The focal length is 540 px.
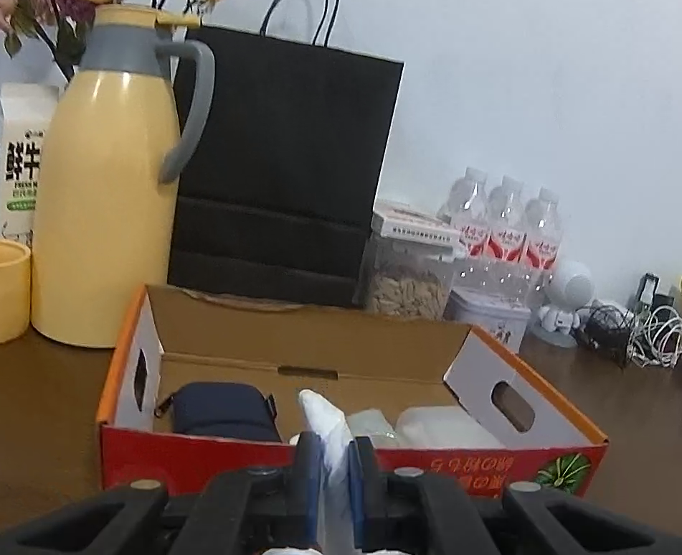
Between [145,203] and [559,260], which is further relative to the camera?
[559,260]

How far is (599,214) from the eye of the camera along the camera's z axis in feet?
2.692

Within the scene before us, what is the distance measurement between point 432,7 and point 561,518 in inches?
29.13

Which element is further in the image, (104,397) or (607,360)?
(607,360)

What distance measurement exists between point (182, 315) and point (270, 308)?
7.9 centimetres

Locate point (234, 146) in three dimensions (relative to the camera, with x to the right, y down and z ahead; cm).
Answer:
(-11.9, -14.9, 58.7)

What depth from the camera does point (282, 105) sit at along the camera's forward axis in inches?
23.02

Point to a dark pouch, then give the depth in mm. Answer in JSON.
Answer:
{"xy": [218, 406], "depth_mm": 364}

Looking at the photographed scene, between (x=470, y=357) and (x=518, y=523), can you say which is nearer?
(x=518, y=523)

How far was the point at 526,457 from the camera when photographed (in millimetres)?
308

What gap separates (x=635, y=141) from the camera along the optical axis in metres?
0.797

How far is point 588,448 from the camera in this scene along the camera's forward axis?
322 millimetres

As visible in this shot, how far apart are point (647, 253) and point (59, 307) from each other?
91.7 cm

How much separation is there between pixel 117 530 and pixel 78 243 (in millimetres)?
414

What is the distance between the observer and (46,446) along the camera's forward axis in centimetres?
31.0

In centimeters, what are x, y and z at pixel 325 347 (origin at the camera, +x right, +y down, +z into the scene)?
(-1.5, 6.6, 50.4)

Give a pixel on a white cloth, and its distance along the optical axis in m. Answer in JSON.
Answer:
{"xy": [333, 446], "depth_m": 0.129}

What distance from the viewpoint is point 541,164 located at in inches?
30.57

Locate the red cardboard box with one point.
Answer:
[519,474]

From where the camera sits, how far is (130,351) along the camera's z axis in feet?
1.094
